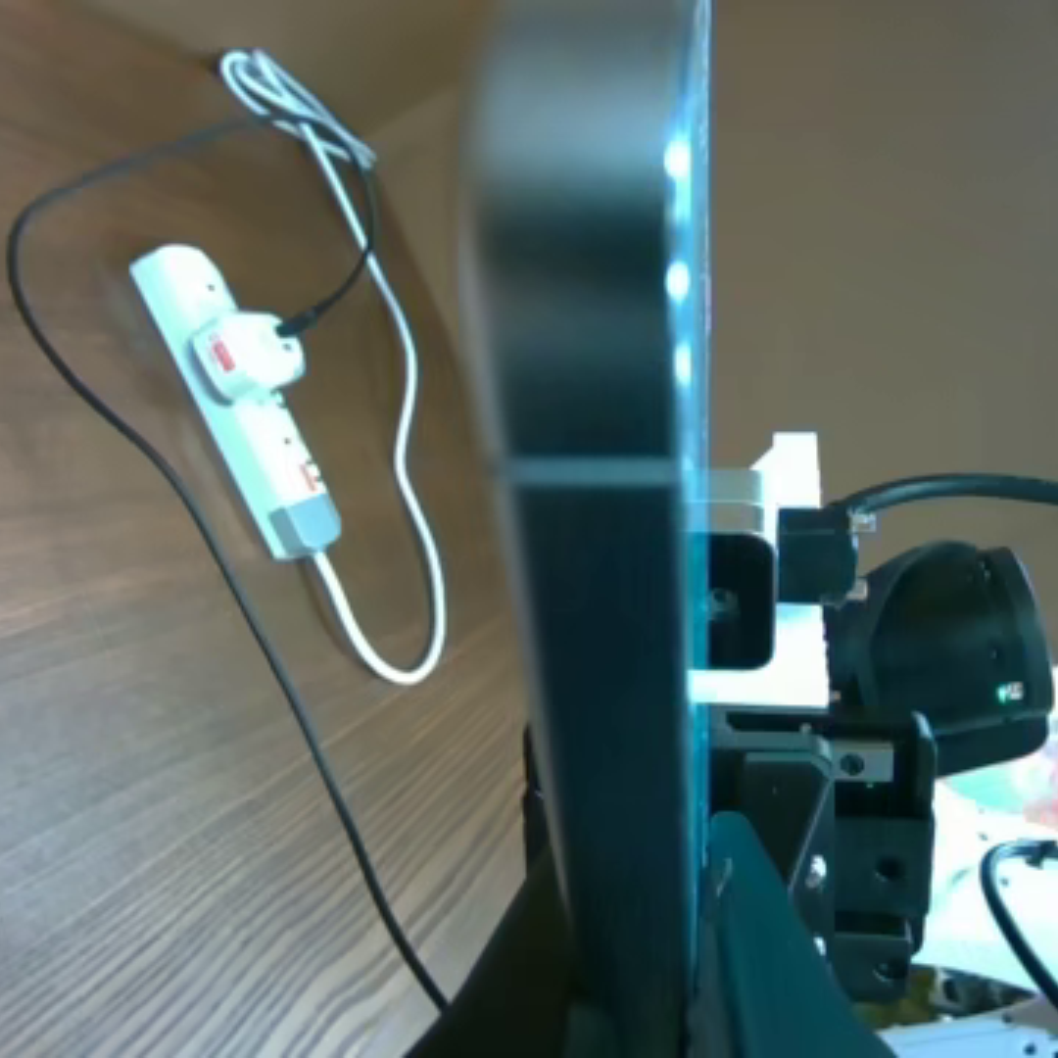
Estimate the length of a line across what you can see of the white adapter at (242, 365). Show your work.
Physical size ≈ 20.2 cm
Endpoints: (184, 249), (332, 543)
Apparent size = √((332 - 184)² + (543 - 249)²) = 329 px
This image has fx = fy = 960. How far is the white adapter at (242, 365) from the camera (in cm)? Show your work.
Distance from the camera = focal length · physical size / apparent size = 960 · 20.2 / 329 = 58.9 cm
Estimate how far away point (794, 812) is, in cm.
20.2
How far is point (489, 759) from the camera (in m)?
0.738
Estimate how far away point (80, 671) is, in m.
0.433
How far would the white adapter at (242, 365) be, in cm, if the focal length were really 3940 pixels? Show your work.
Distance from the camera = focal length · physical size / apparent size = 3940 · 20.2 / 329 = 241.9 cm
